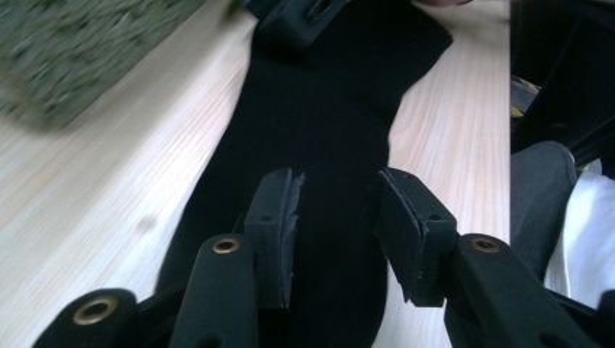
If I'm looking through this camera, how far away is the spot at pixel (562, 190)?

Somewhere near 244 mm.

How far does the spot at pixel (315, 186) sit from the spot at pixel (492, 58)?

Best guess: 194 mm.

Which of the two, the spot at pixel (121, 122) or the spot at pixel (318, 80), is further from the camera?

Looks like the spot at pixel (318, 80).

